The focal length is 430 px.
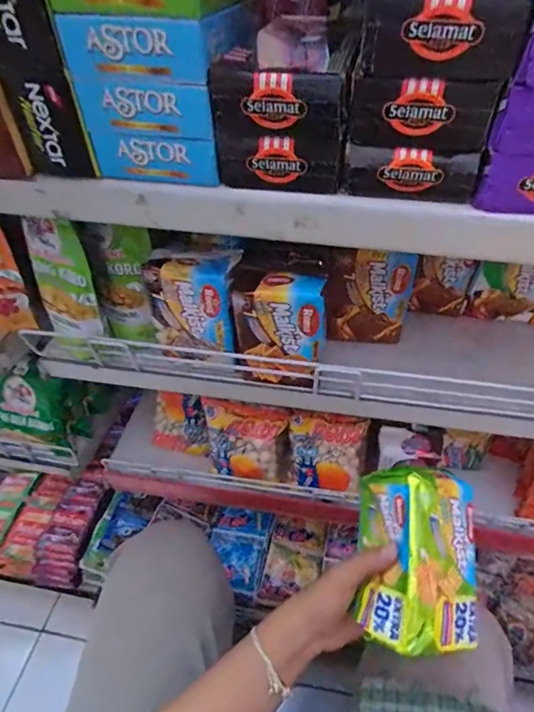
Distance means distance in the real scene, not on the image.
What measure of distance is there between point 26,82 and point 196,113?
4.14 inches

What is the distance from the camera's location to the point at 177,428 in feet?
2.120

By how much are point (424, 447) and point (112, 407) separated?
0.511 meters

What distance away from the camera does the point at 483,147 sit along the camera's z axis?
0.245 metres

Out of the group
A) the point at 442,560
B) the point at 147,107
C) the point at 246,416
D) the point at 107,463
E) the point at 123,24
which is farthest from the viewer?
the point at 107,463

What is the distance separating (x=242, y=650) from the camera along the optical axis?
0.381 meters

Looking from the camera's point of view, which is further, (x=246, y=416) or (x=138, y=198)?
(x=246, y=416)

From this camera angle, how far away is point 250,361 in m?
0.417

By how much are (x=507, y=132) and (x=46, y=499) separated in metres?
0.931

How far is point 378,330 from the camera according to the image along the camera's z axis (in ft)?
1.479

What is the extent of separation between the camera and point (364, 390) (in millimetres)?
414

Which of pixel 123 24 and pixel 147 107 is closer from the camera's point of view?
pixel 123 24

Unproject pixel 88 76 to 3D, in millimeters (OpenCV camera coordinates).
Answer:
(-105, -165, 255)

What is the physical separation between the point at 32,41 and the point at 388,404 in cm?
38.6

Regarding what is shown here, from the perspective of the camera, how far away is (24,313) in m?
0.489

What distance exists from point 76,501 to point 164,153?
2.334 feet

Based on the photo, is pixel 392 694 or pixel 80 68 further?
pixel 392 694

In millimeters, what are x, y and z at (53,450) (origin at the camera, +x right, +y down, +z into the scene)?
(-313, 138, 654)

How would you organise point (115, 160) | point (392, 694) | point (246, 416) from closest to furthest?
point (115, 160), point (392, 694), point (246, 416)

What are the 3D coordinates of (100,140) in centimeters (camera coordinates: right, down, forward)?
(-11.1, -14.4, 29.0)

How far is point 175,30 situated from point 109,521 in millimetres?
754

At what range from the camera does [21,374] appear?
63.2 centimetres

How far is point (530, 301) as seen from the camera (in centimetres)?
45.5
